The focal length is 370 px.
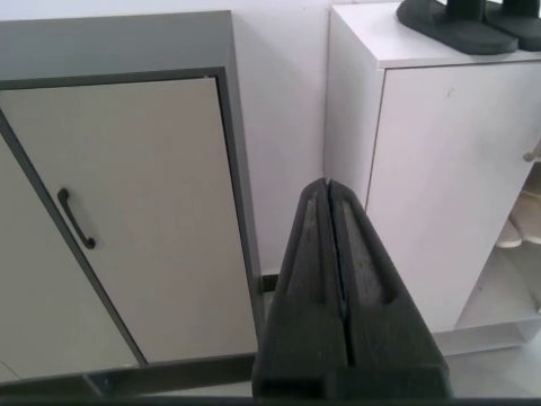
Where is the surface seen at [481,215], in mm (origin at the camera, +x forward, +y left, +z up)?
(507, -304, -19)

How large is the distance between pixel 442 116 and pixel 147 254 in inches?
16.18

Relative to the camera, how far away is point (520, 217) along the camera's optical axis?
0.659m

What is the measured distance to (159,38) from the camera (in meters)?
0.438

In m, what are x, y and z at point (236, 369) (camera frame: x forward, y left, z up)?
(0.773, 0.071, -0.349)

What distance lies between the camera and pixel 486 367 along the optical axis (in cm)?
77.0

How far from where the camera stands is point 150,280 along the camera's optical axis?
1.790ft

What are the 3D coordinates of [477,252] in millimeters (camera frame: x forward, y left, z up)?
(558, -328, -78)

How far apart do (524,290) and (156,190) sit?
78.6 centimetres

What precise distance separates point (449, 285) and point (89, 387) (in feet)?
2.425

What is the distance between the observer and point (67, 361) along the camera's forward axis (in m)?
0.668

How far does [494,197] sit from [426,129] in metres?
0.169

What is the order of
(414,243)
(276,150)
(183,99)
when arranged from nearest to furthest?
(183,99), (414,243), (276,150)

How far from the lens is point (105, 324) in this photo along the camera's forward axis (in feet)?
1.985

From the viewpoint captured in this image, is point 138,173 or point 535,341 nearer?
point 138,173

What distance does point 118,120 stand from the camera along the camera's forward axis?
0.385 metres

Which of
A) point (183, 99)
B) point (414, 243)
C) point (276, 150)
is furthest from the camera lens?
point (276, 150)

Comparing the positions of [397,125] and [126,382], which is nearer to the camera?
[397,125]

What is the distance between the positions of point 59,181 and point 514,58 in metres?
0.508

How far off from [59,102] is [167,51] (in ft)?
0.391

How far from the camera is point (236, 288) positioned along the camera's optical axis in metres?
0.574

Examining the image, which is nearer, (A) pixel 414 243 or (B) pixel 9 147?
(B) pixel 9 147

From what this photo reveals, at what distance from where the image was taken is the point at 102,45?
16.75 inches
